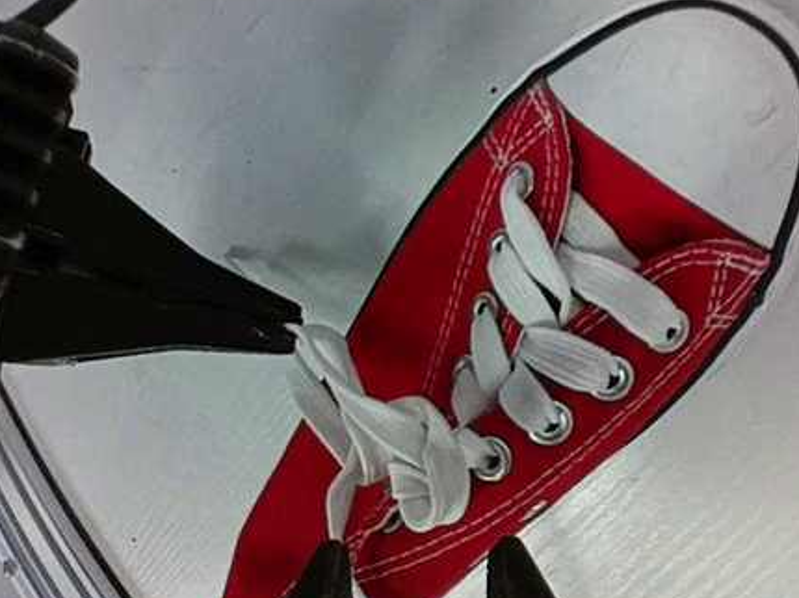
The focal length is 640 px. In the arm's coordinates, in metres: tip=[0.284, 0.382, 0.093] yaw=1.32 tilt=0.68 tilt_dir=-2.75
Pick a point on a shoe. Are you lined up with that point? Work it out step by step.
Shoe: at (623, 220)
Where the gripper would land, going straight down: (517, 484)
Gap right in the picture ~ 0.021 m
Gap up in the picture ~ 0.058 m
Picture right, in the arm's axes = (cos(yaw), sin(yaw)) = (cos(1.32), sin(1.32)) = (0.248, 0.969)
Picture up, in the arm's axes = (-sin(yaw), cos(yaw)) = (-0.969, 0.248)
Move = gap right * picture right + gap up * picture up = 0.021 * (0.248, 0.969) + 0.058 * (-0.969, 0.248) = (-0.051, 0.035) m
Target = tip + move = (0.284, 0.382) + (-0.051, 0.035) = (0.233, 0.417) m
Distance to move = sqrt((-0.051)**2 + 0.035**2) = 0.062 m
Lined up (within 0.02 m)? 0.062 >= 0.02, so no
